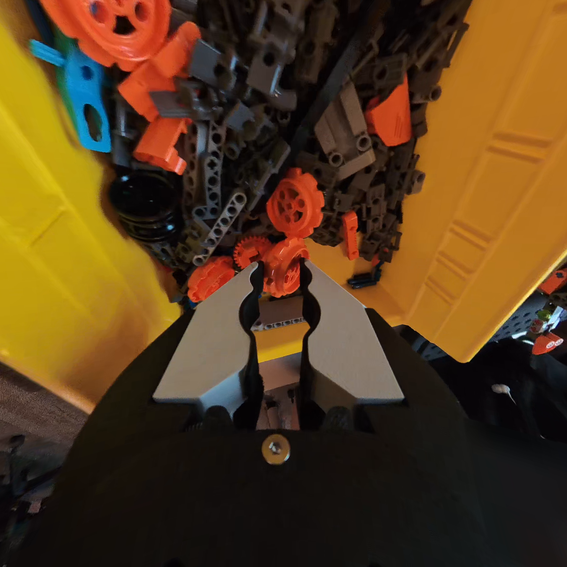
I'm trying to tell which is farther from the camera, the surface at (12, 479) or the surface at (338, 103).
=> surface at (12, 479)
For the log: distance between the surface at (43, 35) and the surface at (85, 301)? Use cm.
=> 9.7
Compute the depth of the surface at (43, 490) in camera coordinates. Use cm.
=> 167.1
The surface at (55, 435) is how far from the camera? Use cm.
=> 151.9
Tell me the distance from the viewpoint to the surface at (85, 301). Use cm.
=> 9.3
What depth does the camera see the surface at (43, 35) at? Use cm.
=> 8.6
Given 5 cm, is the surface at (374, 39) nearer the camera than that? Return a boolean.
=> False
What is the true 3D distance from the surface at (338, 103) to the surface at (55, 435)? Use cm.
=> 229.8
